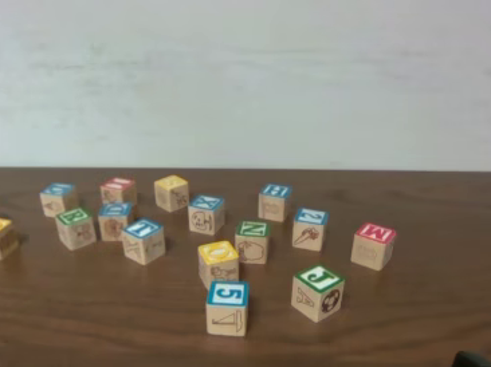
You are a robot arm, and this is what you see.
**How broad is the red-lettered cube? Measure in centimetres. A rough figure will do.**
3cm.

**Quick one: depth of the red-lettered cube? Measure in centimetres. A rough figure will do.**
40cm.

